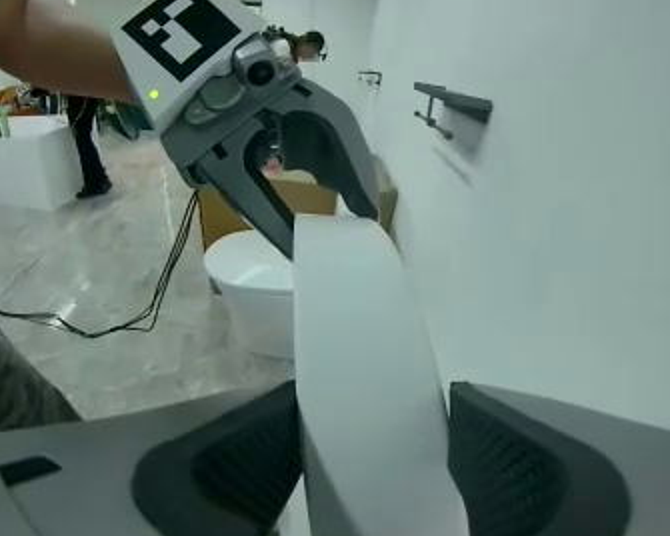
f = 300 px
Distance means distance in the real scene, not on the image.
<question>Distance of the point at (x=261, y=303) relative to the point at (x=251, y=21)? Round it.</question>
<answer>100 centimetres</answer>
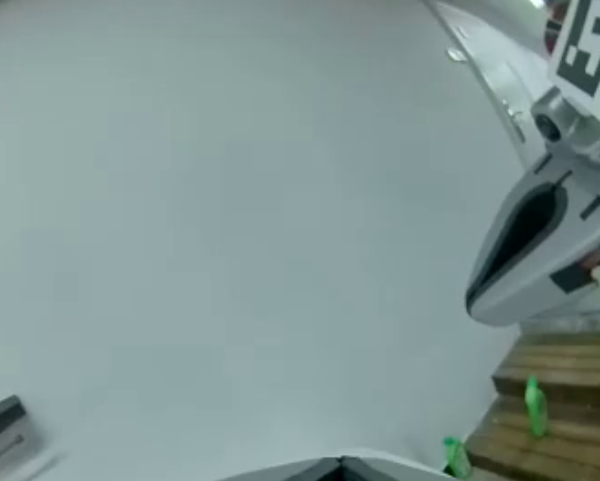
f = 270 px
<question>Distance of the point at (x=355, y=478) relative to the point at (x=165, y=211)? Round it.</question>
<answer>78 centimetres</answer>
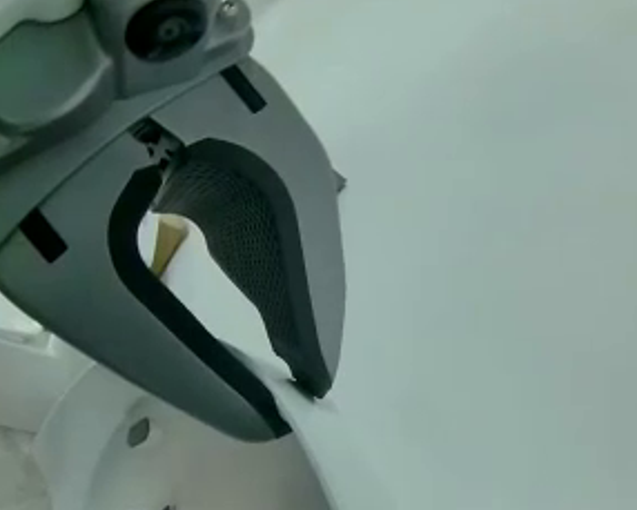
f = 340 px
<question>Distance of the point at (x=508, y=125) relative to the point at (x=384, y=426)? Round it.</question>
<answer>40 centimetres</answer>
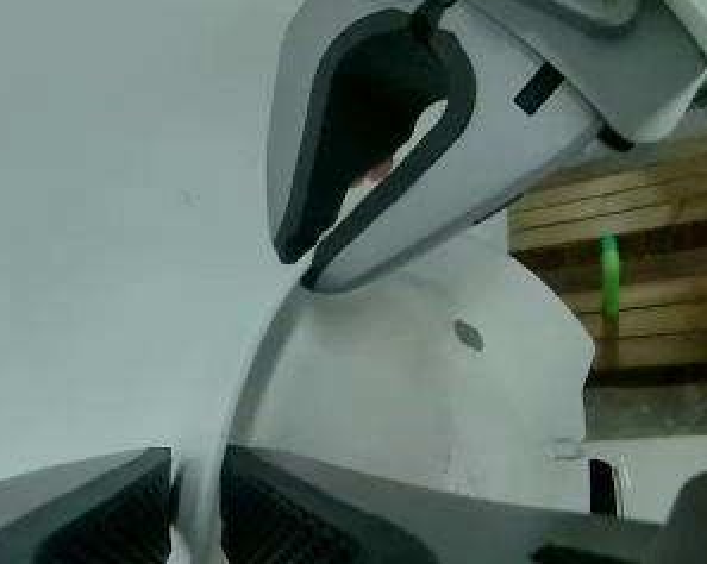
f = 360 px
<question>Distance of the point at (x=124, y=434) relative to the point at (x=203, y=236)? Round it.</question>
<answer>13 centimetres</answer>
